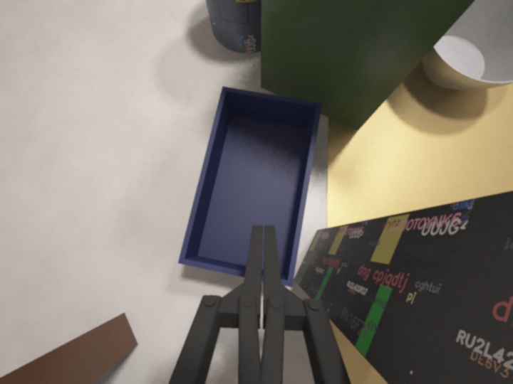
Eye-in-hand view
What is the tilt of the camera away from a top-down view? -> Around 11°
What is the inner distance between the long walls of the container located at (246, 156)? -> Around 7.3 centimeters
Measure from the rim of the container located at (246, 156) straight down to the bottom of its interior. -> Around 3.8 centimeters
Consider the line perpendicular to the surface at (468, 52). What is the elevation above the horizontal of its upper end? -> Around 90°
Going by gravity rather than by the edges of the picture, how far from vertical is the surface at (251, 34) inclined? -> Around 0°
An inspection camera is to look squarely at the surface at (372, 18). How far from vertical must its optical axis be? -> Around 90°
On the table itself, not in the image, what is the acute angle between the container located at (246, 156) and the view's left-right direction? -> Around 79°
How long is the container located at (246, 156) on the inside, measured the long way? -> Around 13.3 centimeters
